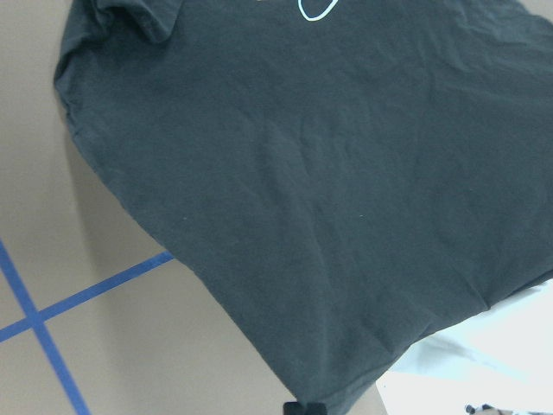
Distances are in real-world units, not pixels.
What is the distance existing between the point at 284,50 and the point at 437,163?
194 mm

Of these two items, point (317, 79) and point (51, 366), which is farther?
point (317, 79)

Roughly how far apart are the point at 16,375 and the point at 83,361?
0.051m

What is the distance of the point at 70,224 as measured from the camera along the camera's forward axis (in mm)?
343

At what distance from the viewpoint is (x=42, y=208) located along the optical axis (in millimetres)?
335

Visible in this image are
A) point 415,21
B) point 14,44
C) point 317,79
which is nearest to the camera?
point 14,44

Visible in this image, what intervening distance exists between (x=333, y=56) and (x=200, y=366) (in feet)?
1.086

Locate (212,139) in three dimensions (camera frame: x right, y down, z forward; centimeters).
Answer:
(-5.6, -6.2, 35.5)

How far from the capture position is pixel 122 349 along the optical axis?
0.349 meters

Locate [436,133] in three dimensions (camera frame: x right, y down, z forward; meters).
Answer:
(0.170, -0.081, 0.428)

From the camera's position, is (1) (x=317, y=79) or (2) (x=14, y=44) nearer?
(2) (x=14, y=44)

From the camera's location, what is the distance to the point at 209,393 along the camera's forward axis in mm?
373

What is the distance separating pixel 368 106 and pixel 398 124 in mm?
37

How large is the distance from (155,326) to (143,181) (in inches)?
5.09

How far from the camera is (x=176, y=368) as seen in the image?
1.194 ft

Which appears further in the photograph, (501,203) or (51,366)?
(501,203)

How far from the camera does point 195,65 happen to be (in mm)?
367

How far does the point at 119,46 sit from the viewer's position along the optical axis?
0.349m

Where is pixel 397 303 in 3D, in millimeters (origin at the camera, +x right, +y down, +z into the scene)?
(104, 81, 347)

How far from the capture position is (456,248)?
1.280 feet

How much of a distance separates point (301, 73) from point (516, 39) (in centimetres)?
29.2

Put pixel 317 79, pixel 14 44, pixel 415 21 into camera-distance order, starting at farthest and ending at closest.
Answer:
pixel 415 21 > pixel 317 79 > pixel 14 44

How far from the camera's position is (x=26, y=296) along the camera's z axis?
330 mm
